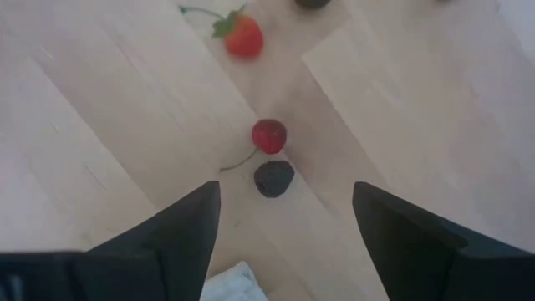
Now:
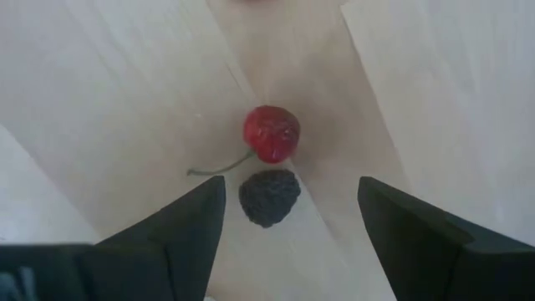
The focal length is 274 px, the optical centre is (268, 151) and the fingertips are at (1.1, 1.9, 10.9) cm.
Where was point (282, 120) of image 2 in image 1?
[274, 126]
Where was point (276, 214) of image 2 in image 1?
[279, 190]
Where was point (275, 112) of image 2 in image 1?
[269, 122]
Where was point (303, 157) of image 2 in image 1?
[293, 152]
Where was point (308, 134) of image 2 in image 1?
[294, 136]
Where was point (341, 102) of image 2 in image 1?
[313, 114]
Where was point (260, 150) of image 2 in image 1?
[262, 146]
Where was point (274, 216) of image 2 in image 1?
[277, 191]
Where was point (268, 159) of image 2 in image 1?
[269, 151]
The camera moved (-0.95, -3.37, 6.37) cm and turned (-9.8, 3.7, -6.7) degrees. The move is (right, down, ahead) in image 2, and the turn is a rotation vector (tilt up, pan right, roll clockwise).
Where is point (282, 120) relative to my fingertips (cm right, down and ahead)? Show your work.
In image 1: (274, 126)
Lens distortion: small
With the camera's turn undone = (274, 126) rotated by (9.8, -3.7, 6.7) degrees = (262, 77)
Parallax in y = 77 − 120 = -43 px
Pixels from centre = 77 − 151 = -74 px
Depth = (focal length × move down − pixels from centre × move ahead) ÷ parallax = (274 × (-3.37) − (-74) × 6.37) ÷ (-43) = (-923.38 − (-471.38)) ÷ (-43) = -452 ÷ (-43) = 10.5 cm
Right of the camera = (x − centre x) × depth ÷ focal length = (282 − 268) × 10.5 ÷ 274 = 0.5 cm
Down from the camera = (y − centre y) × depth ÷ focal length = (120 − 151) × 10.5 ÷ 274 = -1.2 cm
Offset = (right, down, depth) − fingertips = (0.5, -1.2, 10.5) − (1.1, 1.9, 10.9) = (-0.6, -3.1, -0.4) cm
Between the fingers? no
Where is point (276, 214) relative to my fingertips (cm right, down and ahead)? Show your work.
In image 1: (279, 190)
Lens distortion: small
With the camera's turn undone = (279, 190) rotated by (9.8, -3.7, 6.7) degrees = (259, 143)
Parallax in y = 143 − 214 = -71 px
Pixels from centre = 143 − 151 = -8 px
Depth = (focal length × move down − pixels from centre × move ahead) ÷ parallax = (274 × (-3.37) − (-8) × 6.37) ÷ (-71) = (-923.38 − (-50.96)) ÷ (-71) = -872.42 ÷ (-71) = 12.3 cm
Right of the camera = (x − centre x) × depth ÷ focal length = (276 − 268) × 12.3 ÷ 274 = 0.4 cm
Down from the camera = (y − centre y) × depth ÷ focal length = (214 − 151) × 12.3 ÷ 274 = 2.8 cm
Offset = (right, down, depth) − fingertips = (0.4, 2.8, 12.3) − (1.1, 1.9, 10.9) = (-0.7, 0.9, 1.4) cm
Between the fingers? maybe
